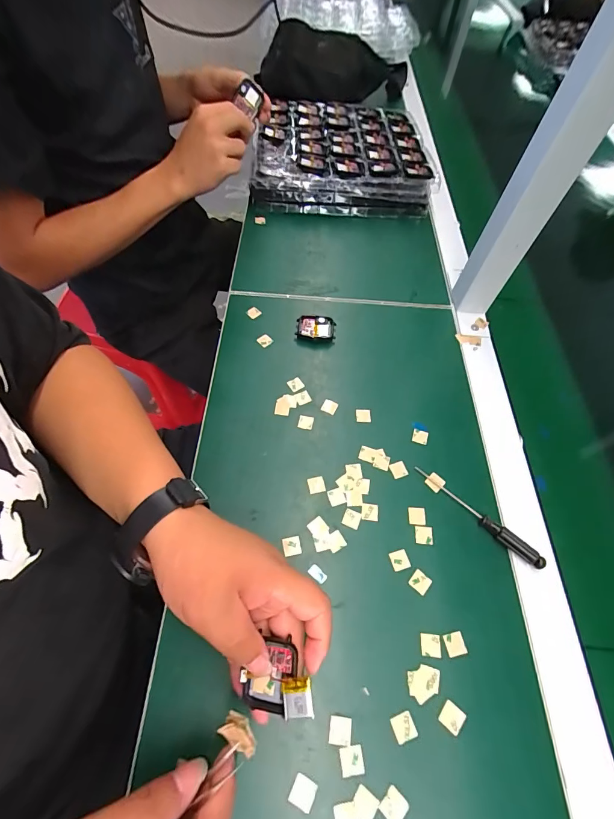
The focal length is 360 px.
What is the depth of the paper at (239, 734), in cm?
22.2
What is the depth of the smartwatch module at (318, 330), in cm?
45.0
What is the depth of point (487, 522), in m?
0.334
